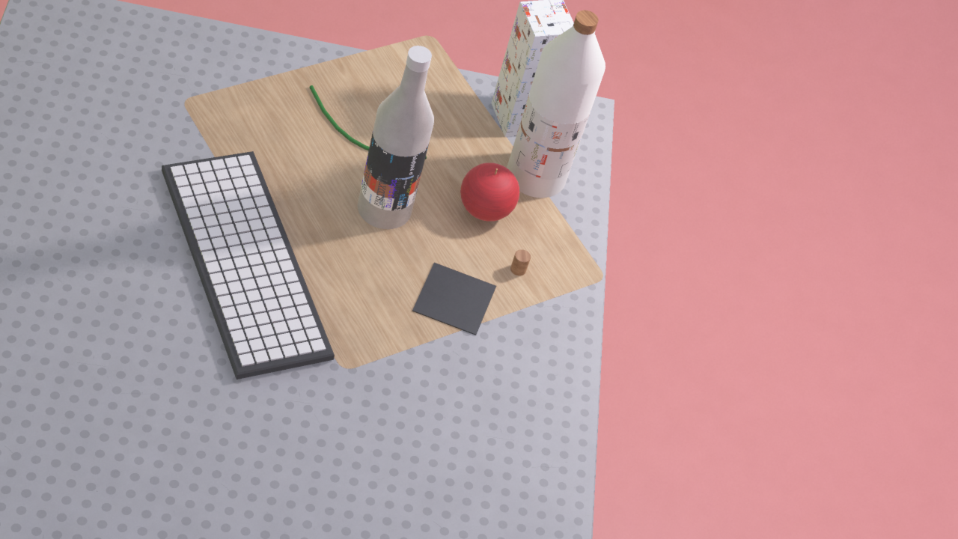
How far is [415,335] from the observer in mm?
2324

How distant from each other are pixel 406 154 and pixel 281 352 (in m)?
0.307

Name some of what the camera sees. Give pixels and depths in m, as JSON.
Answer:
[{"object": "keyboard", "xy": [246, 265], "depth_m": 2.320}, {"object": "bottle", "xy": [398, 147], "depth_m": 2.300}]

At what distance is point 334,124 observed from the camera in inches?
99.35

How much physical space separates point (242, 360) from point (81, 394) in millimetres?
201

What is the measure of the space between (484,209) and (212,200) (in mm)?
370

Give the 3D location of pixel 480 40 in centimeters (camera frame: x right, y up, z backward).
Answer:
(0.2, 50.1, -385.4)

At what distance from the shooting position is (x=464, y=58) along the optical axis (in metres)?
3.808

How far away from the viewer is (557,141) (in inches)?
95.52

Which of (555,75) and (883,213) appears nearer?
(555,75)

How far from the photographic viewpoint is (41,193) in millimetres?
2352

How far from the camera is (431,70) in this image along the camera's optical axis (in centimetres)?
263.7

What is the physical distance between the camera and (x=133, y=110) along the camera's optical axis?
8.119ft

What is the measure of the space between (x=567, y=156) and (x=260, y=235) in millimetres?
443

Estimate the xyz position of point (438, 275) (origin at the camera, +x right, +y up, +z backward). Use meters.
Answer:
(-0.055, -0.009, -2.391)

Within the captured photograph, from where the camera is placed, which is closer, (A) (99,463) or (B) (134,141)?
(A) (99,463)

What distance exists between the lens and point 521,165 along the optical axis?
8.158 feet

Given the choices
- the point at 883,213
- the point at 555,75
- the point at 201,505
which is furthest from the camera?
the point at 883,213
